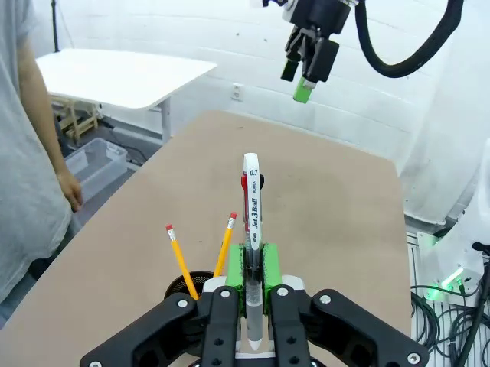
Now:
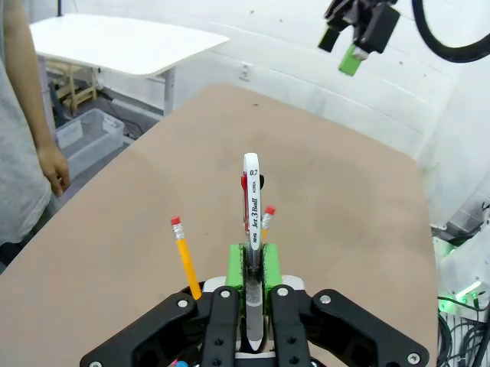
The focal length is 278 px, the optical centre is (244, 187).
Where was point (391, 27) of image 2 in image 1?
[331, 59]
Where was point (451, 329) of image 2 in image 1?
[438, 316]
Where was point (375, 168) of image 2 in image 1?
[351, 175]
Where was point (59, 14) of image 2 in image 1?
[56, 50]
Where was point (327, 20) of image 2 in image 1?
[287, 53]
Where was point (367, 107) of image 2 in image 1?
[354, 114]
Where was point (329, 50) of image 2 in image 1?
[291, 80]
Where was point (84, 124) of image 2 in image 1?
[88, 153]
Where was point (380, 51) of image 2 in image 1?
[324, 82]
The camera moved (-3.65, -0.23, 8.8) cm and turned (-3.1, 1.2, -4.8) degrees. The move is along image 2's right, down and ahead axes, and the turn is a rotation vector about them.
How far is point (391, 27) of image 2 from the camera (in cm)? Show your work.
In image 1: (331, 59)
Lens distortion: too large to triangulate
Estimated depth ≈ 23.1 cm
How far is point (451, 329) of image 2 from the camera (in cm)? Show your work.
In image 1: (438, 316)
Lens distortion: too large to triangulate
Estimated depth ≈ 45.9 cm
